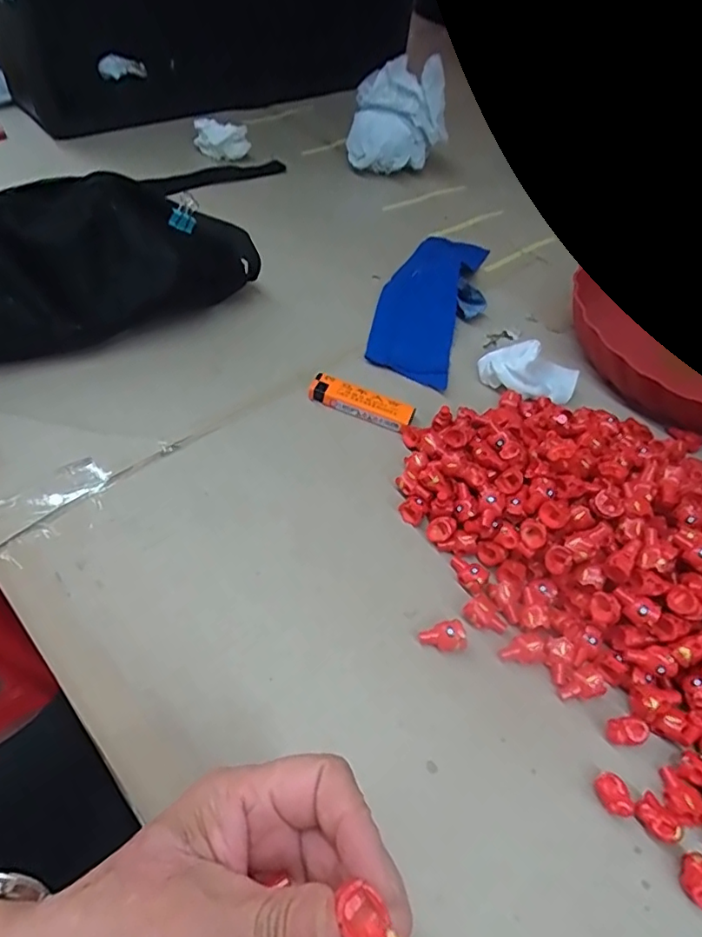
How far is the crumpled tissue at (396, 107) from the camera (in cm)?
67.7
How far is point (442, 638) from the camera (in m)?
0.312
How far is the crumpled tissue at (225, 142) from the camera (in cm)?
66.4
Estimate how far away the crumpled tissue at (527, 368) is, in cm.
46.1
